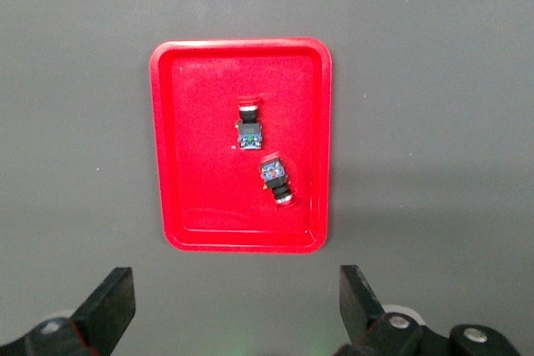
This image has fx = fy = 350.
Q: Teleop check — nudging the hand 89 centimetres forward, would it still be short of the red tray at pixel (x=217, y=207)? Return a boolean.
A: False
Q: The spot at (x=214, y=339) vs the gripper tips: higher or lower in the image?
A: Lower
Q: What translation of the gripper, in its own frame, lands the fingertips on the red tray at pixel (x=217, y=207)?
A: Left by 6.1 centimetres / down by 6.0 centimetres / forward by 42.2 centimetres
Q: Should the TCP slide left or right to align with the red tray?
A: Left
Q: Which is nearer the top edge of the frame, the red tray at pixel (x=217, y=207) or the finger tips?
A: The red tray at pixel (x=217, y=207)
